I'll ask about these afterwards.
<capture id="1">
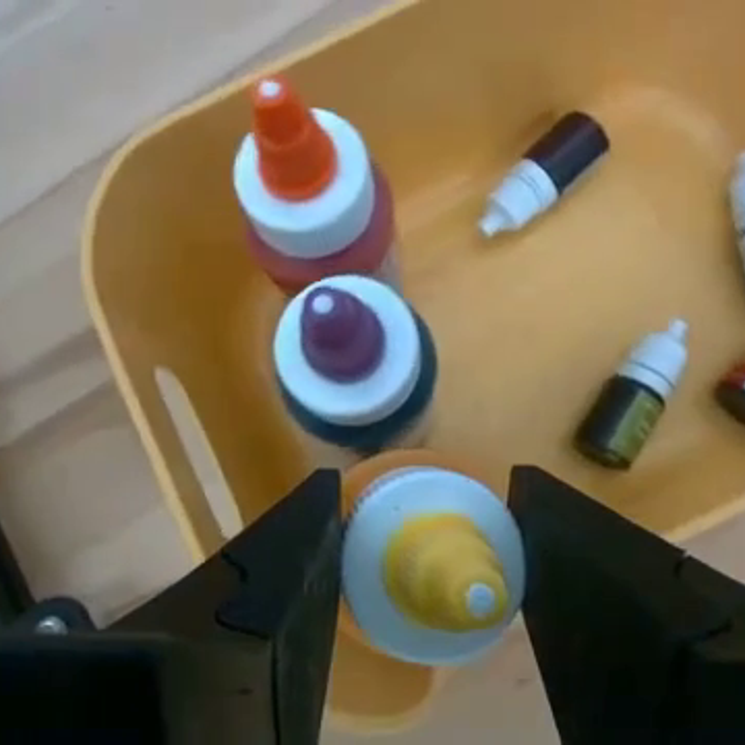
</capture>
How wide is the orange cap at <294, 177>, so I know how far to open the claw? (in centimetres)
1.2 cm
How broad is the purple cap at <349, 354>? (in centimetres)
1.4 cm
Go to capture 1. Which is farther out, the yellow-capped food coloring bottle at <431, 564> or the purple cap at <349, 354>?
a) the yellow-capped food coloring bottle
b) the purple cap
b)
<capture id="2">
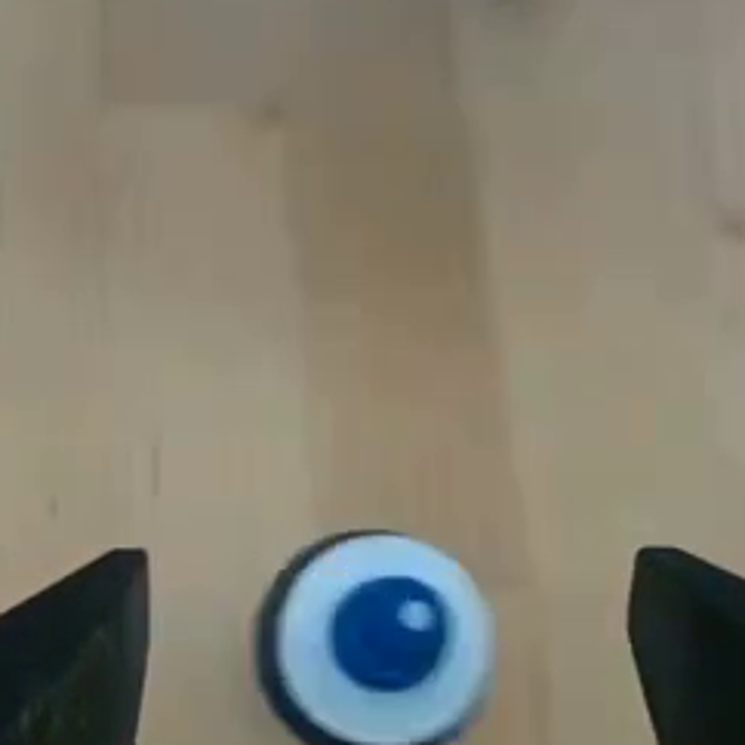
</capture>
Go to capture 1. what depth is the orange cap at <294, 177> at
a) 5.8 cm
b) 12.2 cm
b)
